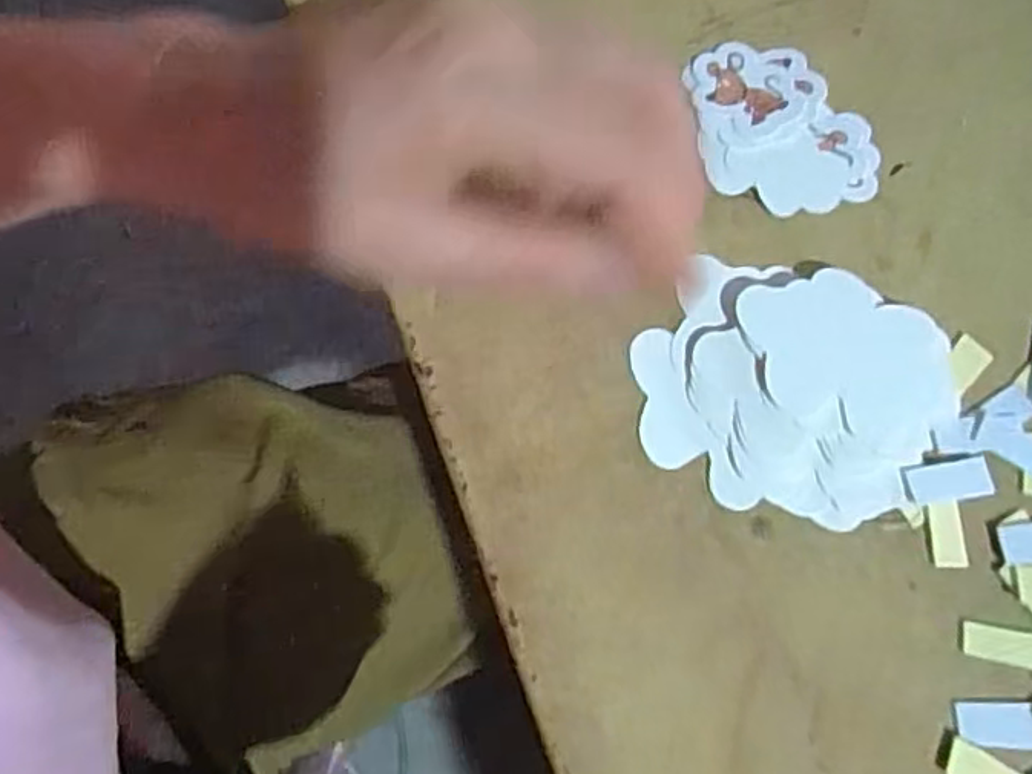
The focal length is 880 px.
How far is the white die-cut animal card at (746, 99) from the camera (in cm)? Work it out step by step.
Opposite edges: (688, 91), (827, 91)
Real size ≈ 5.1 cm
Size in pixels = 827 - 688 = 139 px
Distance = focal length × real size / size in pixels = 880 × 5.1 / 139 = 32.3 cm
